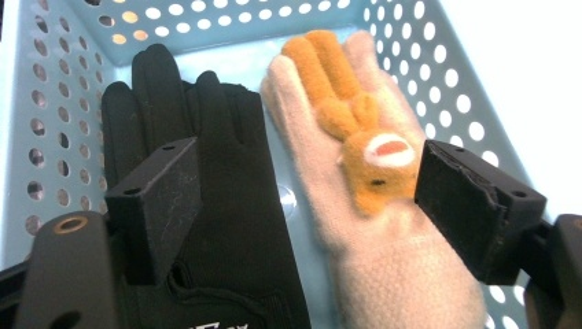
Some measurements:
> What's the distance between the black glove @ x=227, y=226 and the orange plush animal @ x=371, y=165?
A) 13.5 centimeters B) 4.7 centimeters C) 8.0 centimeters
C
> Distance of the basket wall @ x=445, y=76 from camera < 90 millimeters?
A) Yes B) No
B
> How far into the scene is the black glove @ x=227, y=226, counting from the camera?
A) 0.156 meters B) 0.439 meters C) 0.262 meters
A
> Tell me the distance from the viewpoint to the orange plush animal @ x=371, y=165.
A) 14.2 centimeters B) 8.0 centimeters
A
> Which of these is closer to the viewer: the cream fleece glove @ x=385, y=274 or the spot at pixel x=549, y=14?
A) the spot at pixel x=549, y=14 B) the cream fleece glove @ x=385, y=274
B
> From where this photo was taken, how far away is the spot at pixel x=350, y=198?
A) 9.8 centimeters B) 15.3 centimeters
B
